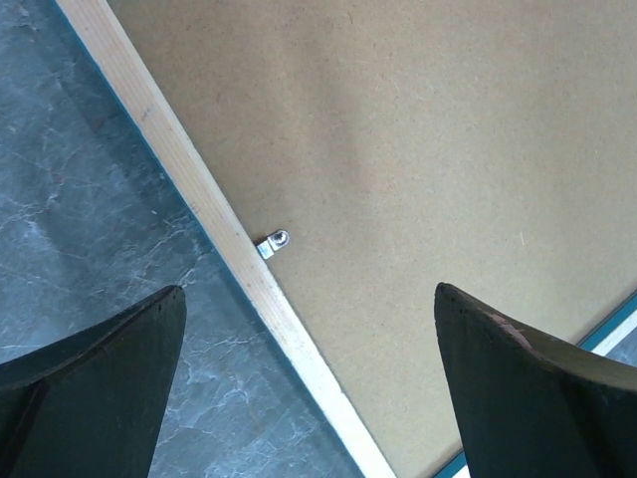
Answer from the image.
In this picture, how far from the camera is the point at (105, 100)? Roughly 165 mm.
In this picture, how far from the camera is the point at (3, 100)? Roughly 152 mm.
In this picture, how far from the camera is the point at (127, 440)? Roughly 101 mm.
In this picture, how far from the camera is the point at (481, 246)? Roughly 257 mm.
In this picture, how far from the camera is the point at (378, 225)? Roughly 228 mm.
In this picture, how far from the camera is the point at (196, 178)? Roughly 181 mm.
